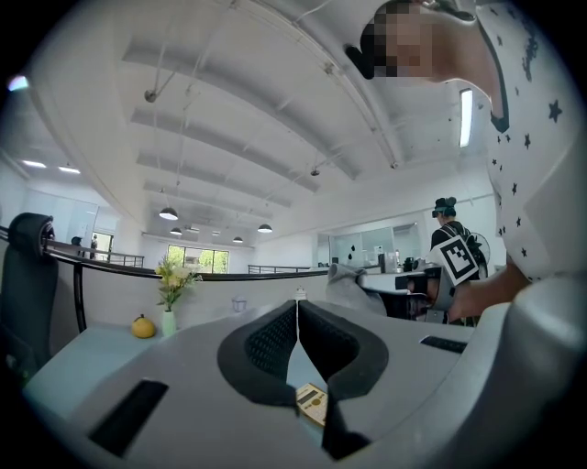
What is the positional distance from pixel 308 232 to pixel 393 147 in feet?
11.72

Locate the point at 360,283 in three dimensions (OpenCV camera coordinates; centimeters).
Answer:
(10.7, 8.3, 20.4)

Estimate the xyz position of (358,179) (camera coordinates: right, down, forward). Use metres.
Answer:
(1.858, -1.536, 3.712)

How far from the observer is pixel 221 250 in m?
5.23

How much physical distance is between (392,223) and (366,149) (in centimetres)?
256.0

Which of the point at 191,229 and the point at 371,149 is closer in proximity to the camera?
the point at 371,149

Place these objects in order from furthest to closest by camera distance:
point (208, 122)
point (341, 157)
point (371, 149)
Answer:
point (341, 157) > point (371, 149) > point (208, 122)

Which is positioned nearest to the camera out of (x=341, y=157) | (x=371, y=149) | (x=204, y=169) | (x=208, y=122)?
(x=208, y=122)

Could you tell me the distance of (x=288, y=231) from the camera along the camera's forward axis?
17.931 ft

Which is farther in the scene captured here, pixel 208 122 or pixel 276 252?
pixel 276 252

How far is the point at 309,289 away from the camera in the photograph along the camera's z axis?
1.04 meters

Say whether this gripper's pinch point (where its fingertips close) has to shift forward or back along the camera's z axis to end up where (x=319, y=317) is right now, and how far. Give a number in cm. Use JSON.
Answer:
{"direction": "back", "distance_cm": 3.1}

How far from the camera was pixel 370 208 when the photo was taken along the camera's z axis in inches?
136.55

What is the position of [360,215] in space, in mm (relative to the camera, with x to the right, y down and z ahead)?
(1850, -465, 3643)

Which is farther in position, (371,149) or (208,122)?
(371,149)

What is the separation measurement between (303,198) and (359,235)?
2.59 metres

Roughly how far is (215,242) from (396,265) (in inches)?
267.41

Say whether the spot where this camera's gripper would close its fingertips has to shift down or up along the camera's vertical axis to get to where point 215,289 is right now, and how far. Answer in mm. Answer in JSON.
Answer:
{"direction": "down", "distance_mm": 236}

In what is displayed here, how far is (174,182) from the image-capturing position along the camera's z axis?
11.035 feet

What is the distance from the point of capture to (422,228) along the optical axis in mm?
2742

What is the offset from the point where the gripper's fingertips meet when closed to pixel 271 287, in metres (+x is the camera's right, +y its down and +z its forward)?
(-0.150, 0.292, 0.721)

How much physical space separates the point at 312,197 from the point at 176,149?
4.37 meters

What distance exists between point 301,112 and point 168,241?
607.1 centimetres

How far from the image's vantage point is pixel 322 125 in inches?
90.69

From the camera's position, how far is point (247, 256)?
554.5cm

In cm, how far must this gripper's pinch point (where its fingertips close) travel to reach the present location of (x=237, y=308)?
60.0

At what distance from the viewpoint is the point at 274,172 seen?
141.88 inches
